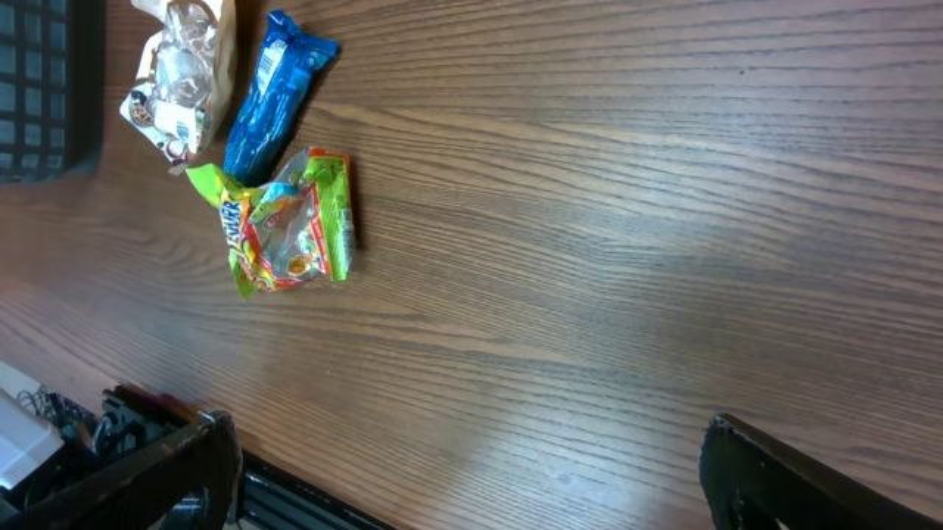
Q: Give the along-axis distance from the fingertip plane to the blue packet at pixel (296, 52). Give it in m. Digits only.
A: 0.355
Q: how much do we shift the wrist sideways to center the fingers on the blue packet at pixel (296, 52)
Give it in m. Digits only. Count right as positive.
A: -0.143
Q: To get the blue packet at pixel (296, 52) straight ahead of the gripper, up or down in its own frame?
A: up
